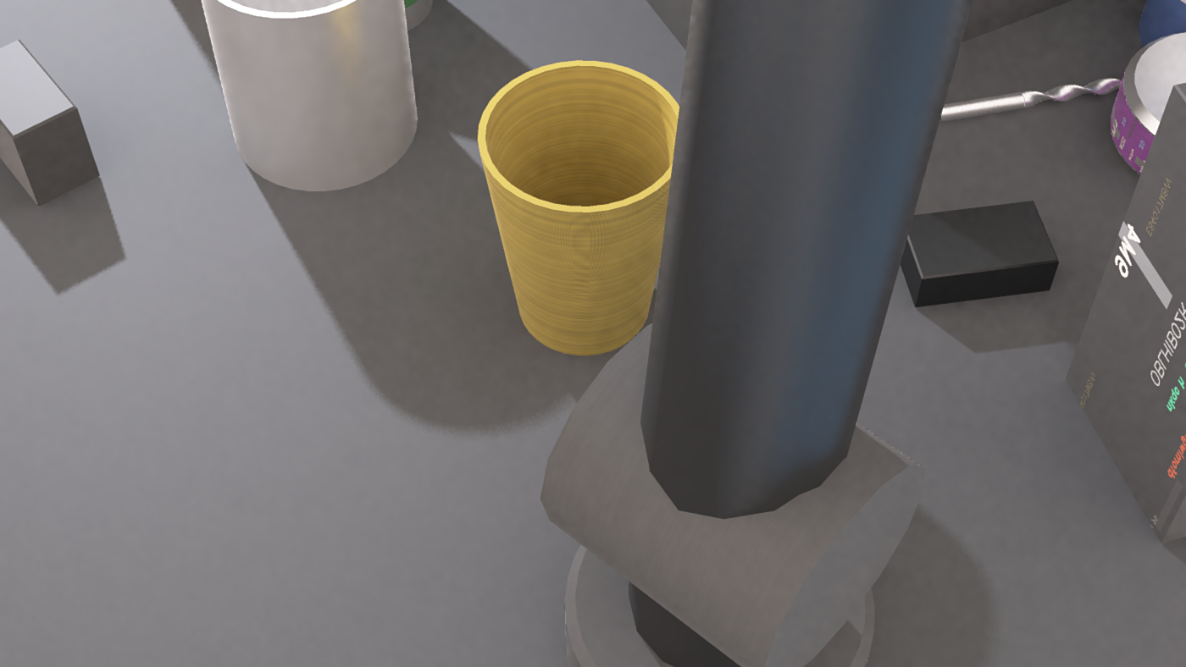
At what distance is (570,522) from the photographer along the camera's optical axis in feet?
1.878

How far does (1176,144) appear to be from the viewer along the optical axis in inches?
23.88

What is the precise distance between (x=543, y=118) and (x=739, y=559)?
25.3 centimetres

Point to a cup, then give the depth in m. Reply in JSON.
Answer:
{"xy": [580, 162], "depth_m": 0.738}

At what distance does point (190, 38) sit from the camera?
34.16 inches

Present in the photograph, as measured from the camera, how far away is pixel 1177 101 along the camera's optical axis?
0.599 m

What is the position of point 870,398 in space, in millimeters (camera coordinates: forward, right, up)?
(732, 118, -28)

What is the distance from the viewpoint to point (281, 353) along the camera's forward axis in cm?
74.7

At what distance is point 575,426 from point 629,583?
0.312ft

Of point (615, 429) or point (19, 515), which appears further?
point (19, 515)

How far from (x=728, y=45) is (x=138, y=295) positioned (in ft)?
1.414

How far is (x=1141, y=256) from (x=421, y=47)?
14.95 inches

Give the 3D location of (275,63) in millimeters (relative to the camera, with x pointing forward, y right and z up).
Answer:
(741, -136, 116)

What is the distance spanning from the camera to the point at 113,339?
0.752 meters

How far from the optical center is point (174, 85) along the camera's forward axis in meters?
0.847

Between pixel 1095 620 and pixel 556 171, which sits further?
pixel 556 171

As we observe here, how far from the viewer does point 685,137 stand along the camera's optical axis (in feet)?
1.466

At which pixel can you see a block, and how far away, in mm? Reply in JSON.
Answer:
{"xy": [40, 129], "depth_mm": 768}

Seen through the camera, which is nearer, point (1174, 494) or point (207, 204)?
point (1174, 494)
